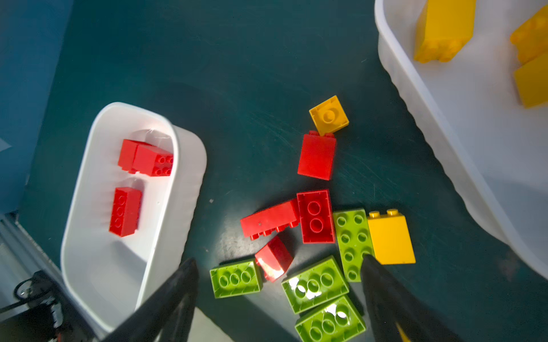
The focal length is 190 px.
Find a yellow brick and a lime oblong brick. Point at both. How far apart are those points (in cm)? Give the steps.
Yellow brick: at (330, 119), depth ≈ 20.5 cm
Lime oblong brick: at (318, 284), depth ≈ 19.8 cm
Gap in the image plane ≈ 16.1 cm
Depth gap = 20.5 - 19.8 = 0.7 cm
Distance = √(gap in the image plane² + depth gap²) = √(16.1² + 0.7²) = 16.1 cm
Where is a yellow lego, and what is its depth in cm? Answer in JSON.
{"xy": [392, 247], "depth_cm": 17.5}
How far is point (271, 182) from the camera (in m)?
0.23
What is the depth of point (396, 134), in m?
0.19
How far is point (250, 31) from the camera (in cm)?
25.7
